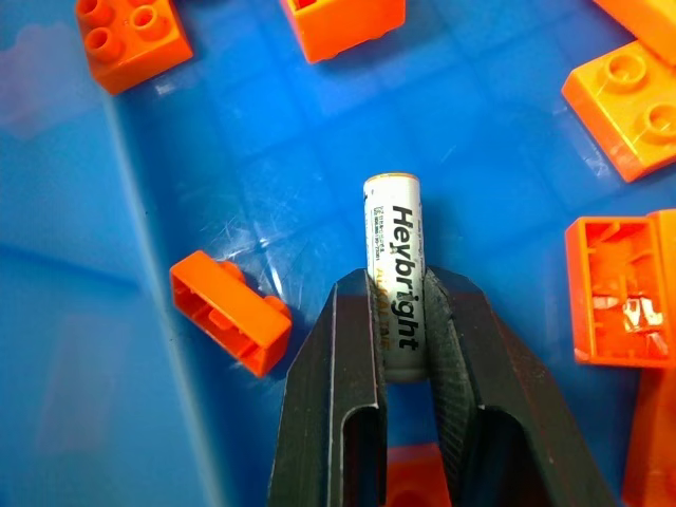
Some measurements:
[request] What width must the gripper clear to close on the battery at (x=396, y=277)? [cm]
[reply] around 1.2 cm
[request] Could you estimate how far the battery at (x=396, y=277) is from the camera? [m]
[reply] around 0.093 m
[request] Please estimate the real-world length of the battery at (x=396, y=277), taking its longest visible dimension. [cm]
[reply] around 4.7 cm
